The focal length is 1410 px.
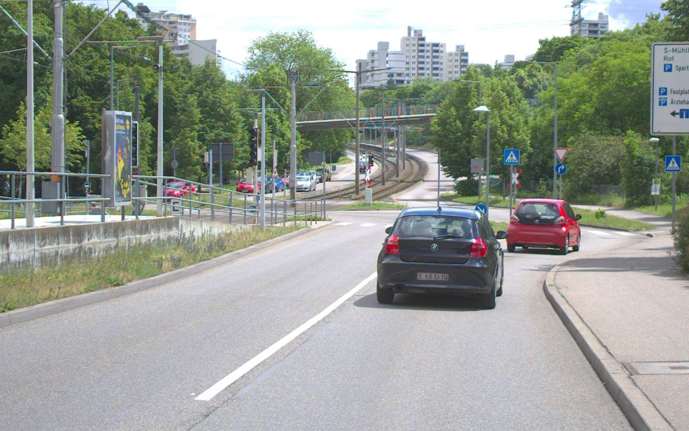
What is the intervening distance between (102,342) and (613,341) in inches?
210

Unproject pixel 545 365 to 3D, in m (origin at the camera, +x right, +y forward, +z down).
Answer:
(1.92, 13.50, 1.42)

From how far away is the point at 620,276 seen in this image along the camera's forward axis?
2607 cm

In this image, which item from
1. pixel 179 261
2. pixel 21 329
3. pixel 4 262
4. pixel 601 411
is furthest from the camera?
pixel 179 261

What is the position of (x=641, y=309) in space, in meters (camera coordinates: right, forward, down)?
(3.97, 18.90, 1.25)

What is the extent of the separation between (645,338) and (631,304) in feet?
15.2

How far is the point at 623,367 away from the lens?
1270 centimetres

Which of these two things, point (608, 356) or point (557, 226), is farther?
point (557, 226)

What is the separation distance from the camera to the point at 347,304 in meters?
20.2

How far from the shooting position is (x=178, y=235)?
31.2m

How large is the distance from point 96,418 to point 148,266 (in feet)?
44.7

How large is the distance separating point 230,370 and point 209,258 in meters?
15.3

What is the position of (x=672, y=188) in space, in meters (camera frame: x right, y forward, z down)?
(17.49, 75.36, -1.44)

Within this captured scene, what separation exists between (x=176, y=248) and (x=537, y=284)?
796cm

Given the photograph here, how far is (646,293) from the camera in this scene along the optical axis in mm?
21537

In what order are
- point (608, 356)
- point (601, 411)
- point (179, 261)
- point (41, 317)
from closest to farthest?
point (601, 411) < point (608, 356) < point (41, 317) < point (179, 261)

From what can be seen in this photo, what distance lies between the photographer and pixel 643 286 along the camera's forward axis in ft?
77.4

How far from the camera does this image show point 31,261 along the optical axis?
22.1 metres

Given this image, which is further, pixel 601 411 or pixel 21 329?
pixel 21 329

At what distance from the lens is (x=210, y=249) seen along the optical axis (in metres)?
27.8

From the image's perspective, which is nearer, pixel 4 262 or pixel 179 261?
pixel 4 262

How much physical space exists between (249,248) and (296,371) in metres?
19.6

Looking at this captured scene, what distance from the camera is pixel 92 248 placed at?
25069 mm
